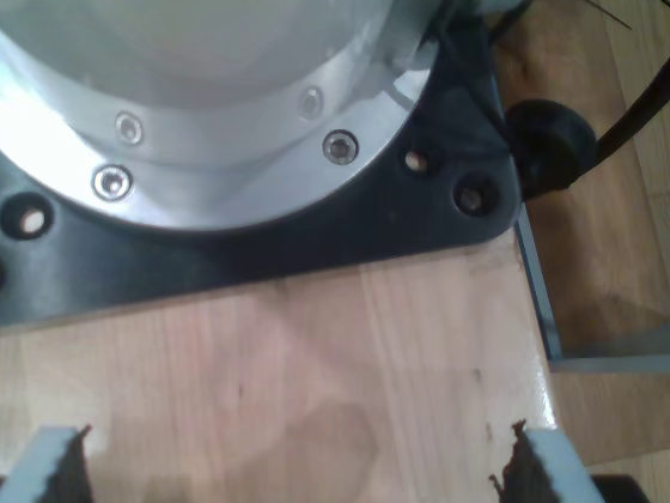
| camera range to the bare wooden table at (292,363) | 7.2 inches. |
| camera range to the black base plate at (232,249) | 6.5 inches. |
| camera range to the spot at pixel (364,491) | 7.1 inches. |
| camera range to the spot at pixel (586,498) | 4.1 inches. |
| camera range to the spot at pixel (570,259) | 39.7 inches. |
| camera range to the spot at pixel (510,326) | 7.4 inches. |
